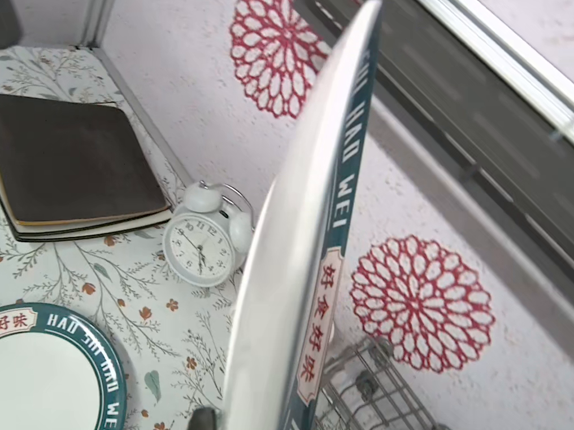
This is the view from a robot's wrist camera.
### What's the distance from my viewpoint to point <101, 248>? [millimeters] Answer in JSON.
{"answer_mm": 466}

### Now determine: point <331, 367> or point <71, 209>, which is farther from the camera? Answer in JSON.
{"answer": "point <331, 367>"}

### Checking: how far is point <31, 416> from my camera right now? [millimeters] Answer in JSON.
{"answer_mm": 318}

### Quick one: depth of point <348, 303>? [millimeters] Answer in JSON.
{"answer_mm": 572}

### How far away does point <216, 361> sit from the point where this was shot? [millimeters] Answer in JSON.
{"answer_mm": 479}

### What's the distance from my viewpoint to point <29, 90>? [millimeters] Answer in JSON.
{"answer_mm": 544}

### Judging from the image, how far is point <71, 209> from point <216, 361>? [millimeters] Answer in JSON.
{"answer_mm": 254}

